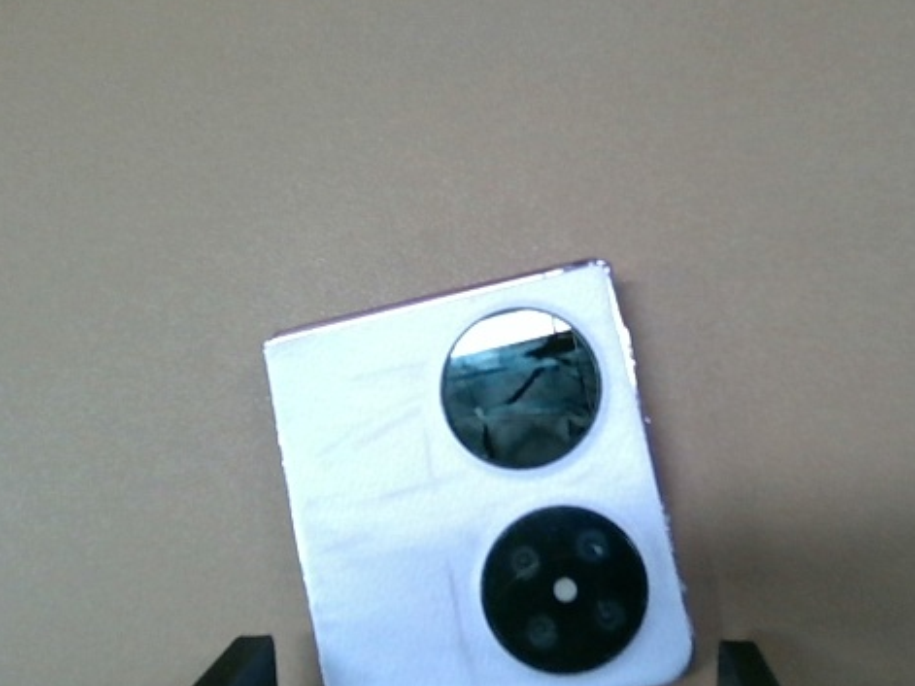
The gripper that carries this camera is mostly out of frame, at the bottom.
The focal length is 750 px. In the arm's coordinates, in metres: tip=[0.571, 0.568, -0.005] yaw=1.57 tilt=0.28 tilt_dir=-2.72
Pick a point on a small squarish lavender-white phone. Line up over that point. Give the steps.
Small squarish lavender-white phone: at (480, 523)
Going straight down, the gripper lands at: (503, 659)
Gap right in the image ~ 0.000 m
Gap up in the image ~ 0.030 m
Image right, in the arm's axes = (cos(yaw), sin(yaw)) = (cos(1.57), sin(1.57)) = (0.001, 1.000)
Image up, in the arm's axes = (-sin(yaw), cos(yaw)) = (-1.000, 0.001)
Move = gap right * image right + gap up * image up = 0.000 * (0.001, 1.000) + 0.030 * (-1.000, 0.001) = (-0.030, 0.000) m
Target = tip + move = (0.571, 0.568) + (-0.030, 0.000) = (0.541, 0.568) m
Distance to move = sqrt((-0.030)**2 + 0.000**2) = 0.030 m
Already lined up (within 0.02 m)? 0.030 >= 0.02, so no
